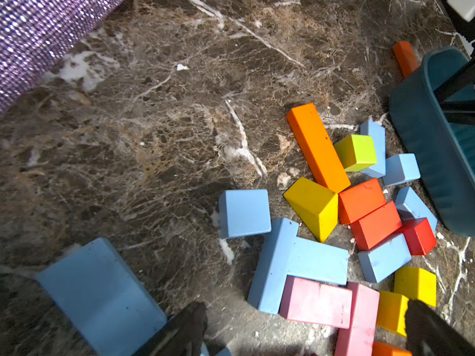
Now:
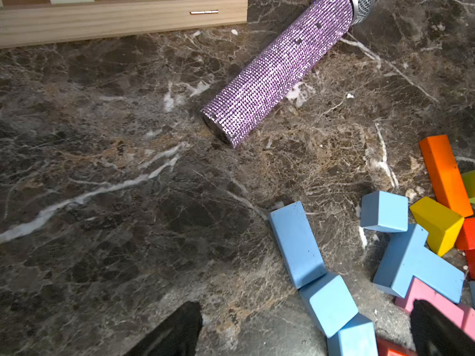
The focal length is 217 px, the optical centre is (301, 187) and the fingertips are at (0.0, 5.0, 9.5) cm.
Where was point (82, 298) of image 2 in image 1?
out of view
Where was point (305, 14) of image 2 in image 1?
out of view
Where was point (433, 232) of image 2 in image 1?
[309, 219]
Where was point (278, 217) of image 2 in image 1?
[52, 277]
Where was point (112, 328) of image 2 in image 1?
out of view
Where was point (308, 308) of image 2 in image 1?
out of view
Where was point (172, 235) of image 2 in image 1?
out of view
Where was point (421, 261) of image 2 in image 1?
[300, 255]
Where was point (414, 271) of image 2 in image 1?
[292, 271]
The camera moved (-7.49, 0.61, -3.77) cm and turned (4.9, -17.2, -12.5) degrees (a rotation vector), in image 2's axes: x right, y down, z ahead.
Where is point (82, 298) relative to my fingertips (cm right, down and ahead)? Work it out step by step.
Same point in image 1: out of view, so can't triangulate
Estimated depth ~ 14.4 cm
Right of the camera ~ -14.6 cm
Down from the camera ~ 6.9 cm
Offset = (right, down, depth) - fingertips = (-14.6, 6.9, 14.4) - (0.0, 5.0, 9.5) = (-14.6, 1.9, 4.9) cm
Between the fingers? no
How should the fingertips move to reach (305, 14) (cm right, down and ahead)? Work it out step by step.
Same point in image 1: out of view, so can't triangulate
Estimated depth ~ 20.4 cm
Right of the camera ~ 0.4 cm
Down from the camera ~ -15.2 cm
Offset = (right, down, depth) - fingertips = (0.4, -15.2, 20.4) - (0.0, 5.0, 9.5) = (0.4, -20.2, 10.9) cm
Between the fingers? no
